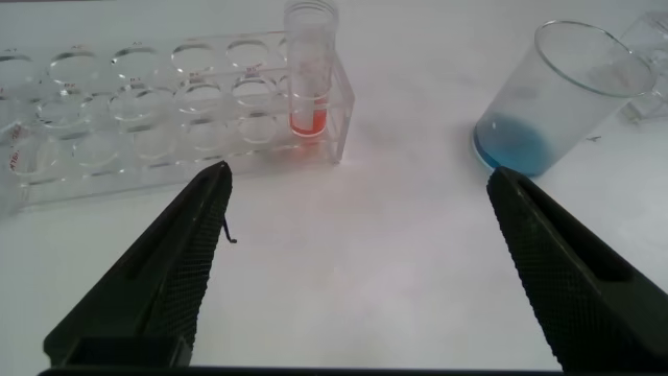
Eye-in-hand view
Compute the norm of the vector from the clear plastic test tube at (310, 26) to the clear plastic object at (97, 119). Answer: 13.9 cm
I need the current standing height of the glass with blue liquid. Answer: 10.1 cm
